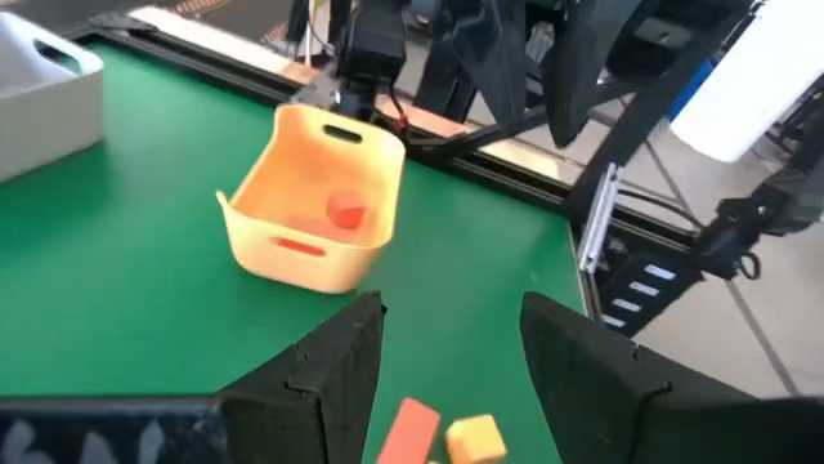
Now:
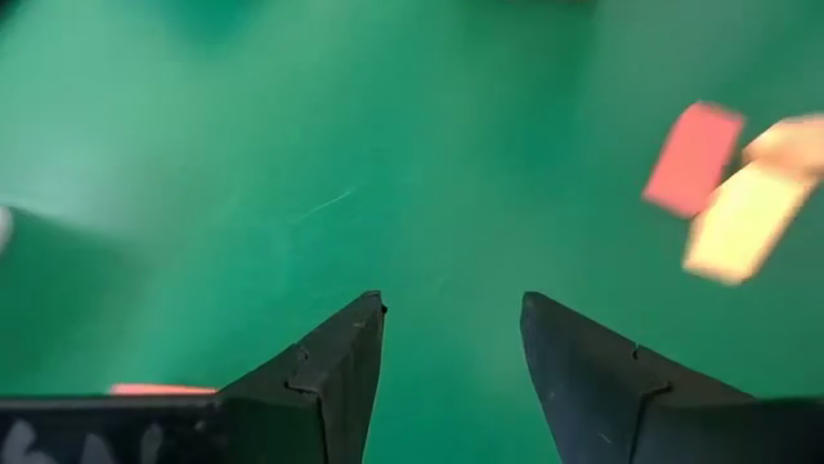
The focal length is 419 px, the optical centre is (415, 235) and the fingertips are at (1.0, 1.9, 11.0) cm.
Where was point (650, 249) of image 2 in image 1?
out of view
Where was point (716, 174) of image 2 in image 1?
[426, 451]
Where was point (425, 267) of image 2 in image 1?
out of view
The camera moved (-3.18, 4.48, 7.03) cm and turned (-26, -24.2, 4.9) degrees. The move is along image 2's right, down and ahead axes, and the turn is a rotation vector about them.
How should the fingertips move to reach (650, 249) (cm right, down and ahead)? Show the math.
In image 1: out of view, so can't triangulate
Estimated depth ≈ 23.3 cm
Right of the camera = (x − centre x) × depth / focal length = (650 − 415) × 23.3 / 419 = 13.1 cm
Down from the camera = (y − centre y) × depth / focal length = (249 − 235) × 23.3 / 419 = 0.8 cm
Offset = (right, down, depth) − fingertips = (13.1, 0.8, 23.3) − (1.0, 1.9, 11.0) = (12.1, -1.1, 12.3) cm
Would closing now pinch that exact spot? no
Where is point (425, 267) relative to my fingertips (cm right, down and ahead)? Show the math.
In image 1: out of view, so can't triangulate
Estimated depth ≈ 23.7 cm
Right of the camera = (x − centre x) × depth / focal length = (425 − 415) × 23.7 / 419 = 0.6 cm
Down from the camera = (y − centre y) × depth / focal length = (267 − 235) × 23.7 / 419 = 1.8 cm
Offset = (right, down, depth) − fingertips = (0.6, 1.8, 23.7) − (1.0, 1.9, 11.0) = (-0.4, -0.1, 12.7) cm
Would closing now pinch that exact spot? no
